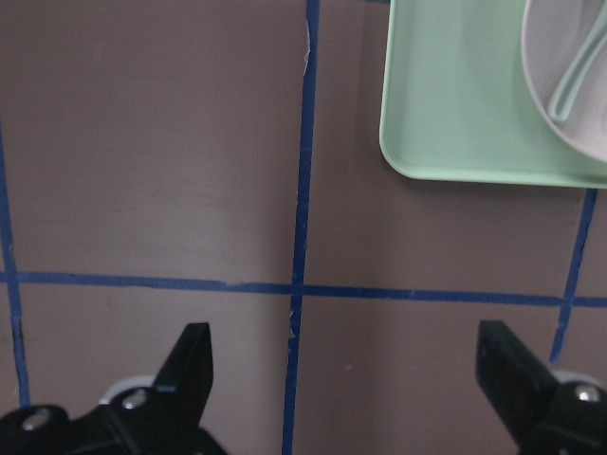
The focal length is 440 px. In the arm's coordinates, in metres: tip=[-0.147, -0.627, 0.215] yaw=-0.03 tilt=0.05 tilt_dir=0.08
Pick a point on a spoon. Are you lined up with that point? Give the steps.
Spoon: pixel (561, 101)
Spot straight below the gripper: (317, 222)
Offset right in the picture ≈ 0.188 m
Offset up in the picture ≈ 0.092 m
Picture right, in the arm's axes = (cos(yaw), sin(yaw)) = (cos(-0.03), sin(-0.03)) = (1.000, -0.030)
Picture up, in the arm's axes = (-sin(yaw), cos(yaw)) = (0.030, 1.000)
Move = offset right × picture right + offset up × picture up = 0.188 × (1.000, -0.030) + 0.092 × (0.030, 1.000) = (0.191, 0.086) m
Target = tip + move = (-0.147, -0.627) + (0.191, 0.086) = (0.044, -0.541) m
Length of the move = √(0.191² + 0.086²) = 0.209 m
Lined up (within 0.02 m)? 0.209 ≥ 0.02, so no
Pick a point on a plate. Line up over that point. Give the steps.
Plate: pixel (557, 26)
Spot straight below the gripper: (317, 222)
Offset right in the picture ≈ 0.181 m
Offset up in the picture ≈ 0.146 m
Picture right, in the arm's axes = (cos(yaw), sin(yaw)) = (cos(-0.03), sin(-0.03)) = (1.000, -0.030)
Picture up, in the arm's axes = (-sin(yaw), cos(yaw)) = (0.030, 1.000)
Move = offset right × picture right + offset up × picture up = 0.181 × (1.000, -0.030) + 0.146 × (0.030, 1.000) = (0.185, 0.141) m
Target = tip + move = (-0.147, -0.627) + (0.185, 0.141) = (0.038, -0.486) m
Length of the move = √(0.185² + 0.141²) = 0.233 m
Lined up already (within 0.02 m)? 0.233 ≥ 0.02, so no
